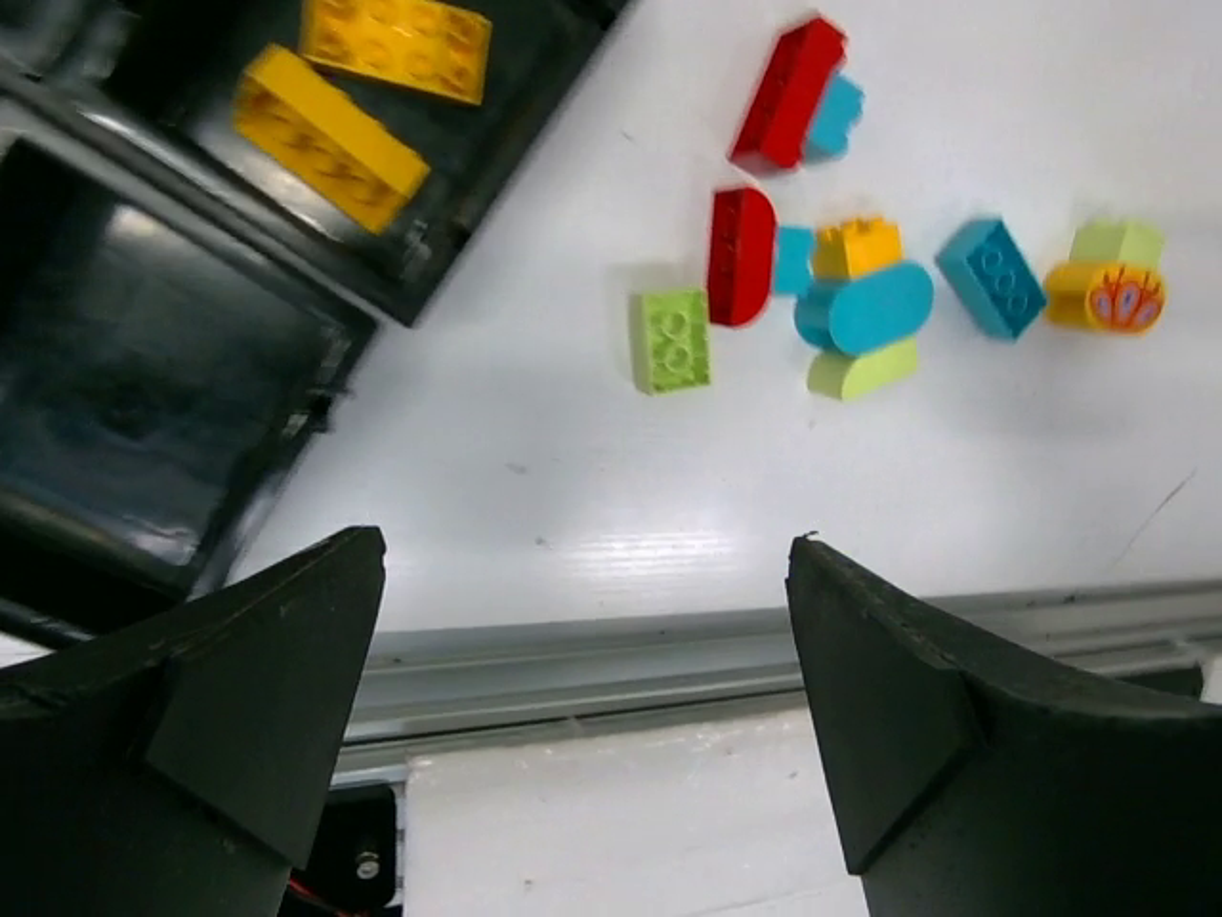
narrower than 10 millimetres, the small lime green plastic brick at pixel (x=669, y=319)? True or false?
false

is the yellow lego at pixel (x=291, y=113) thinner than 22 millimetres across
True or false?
false

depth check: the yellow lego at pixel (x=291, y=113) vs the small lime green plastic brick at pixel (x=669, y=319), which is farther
the small lime green plastic brick

